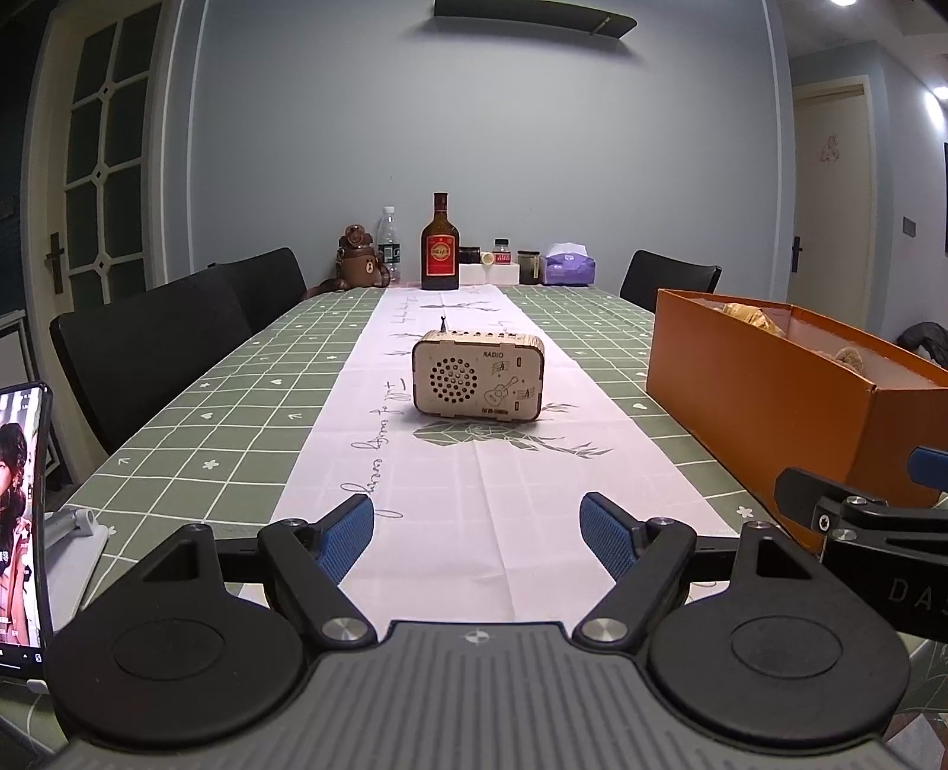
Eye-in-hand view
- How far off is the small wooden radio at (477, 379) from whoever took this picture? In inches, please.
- I'd say 15.0 in.
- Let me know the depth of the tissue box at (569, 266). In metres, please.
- The depth is 1.197 m.
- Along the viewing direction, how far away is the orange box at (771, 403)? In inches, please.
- Somewhere near 10.3 in.
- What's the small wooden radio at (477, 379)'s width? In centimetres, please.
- Close to 7.6 cm.
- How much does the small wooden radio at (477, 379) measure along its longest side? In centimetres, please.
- Roughly 11.5 cm.
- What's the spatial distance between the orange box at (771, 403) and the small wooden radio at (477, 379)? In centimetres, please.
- Straight line: 23.9 cm.
